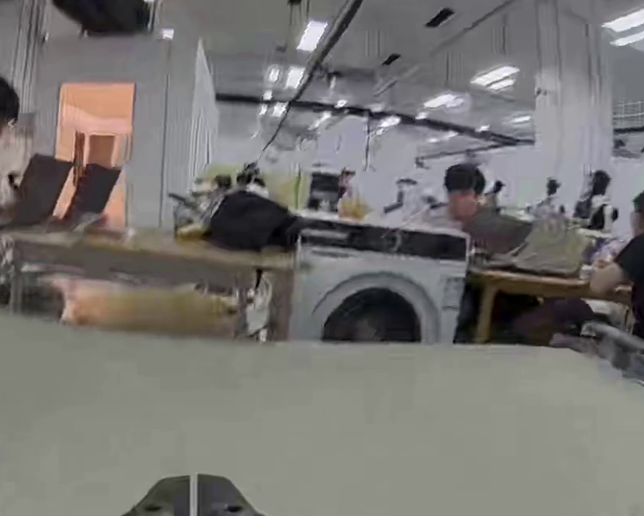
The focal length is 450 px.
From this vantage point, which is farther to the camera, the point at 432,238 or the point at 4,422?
the point at 432,238

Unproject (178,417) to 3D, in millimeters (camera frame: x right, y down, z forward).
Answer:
(-210, 245, 634)

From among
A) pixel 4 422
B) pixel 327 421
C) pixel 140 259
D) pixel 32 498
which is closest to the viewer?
pixel 32 498

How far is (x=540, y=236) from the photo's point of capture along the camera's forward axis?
1697 mm

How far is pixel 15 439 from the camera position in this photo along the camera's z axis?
453mm

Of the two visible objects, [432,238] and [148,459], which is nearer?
[148,459]

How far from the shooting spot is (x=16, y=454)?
0.42 meters

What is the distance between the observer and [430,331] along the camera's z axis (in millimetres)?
1502

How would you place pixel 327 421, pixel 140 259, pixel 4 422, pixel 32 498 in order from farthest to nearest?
pixel 140 259 > pixel 327 421 > pixel 4 422 > pixel 32 498

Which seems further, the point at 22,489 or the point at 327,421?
the point at 327,421

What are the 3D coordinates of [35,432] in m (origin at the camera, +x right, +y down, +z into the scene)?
(-0.373, 0.238, 0.488)

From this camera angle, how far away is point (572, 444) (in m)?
0.68

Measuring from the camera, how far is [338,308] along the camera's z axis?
56.24 inches

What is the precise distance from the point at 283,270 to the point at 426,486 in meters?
0.80

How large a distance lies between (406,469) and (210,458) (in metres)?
0.27

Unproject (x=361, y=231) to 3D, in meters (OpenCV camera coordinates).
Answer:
(0.127, -0.082, 1.433)

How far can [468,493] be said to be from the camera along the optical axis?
20.74 inches

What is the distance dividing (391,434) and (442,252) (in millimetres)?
897

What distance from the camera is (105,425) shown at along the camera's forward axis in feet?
1.83

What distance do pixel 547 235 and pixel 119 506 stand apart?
170.8cm

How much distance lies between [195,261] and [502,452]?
2.916ft

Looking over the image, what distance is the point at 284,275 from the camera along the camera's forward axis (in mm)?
1257

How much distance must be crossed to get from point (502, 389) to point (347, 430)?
0.47 meters
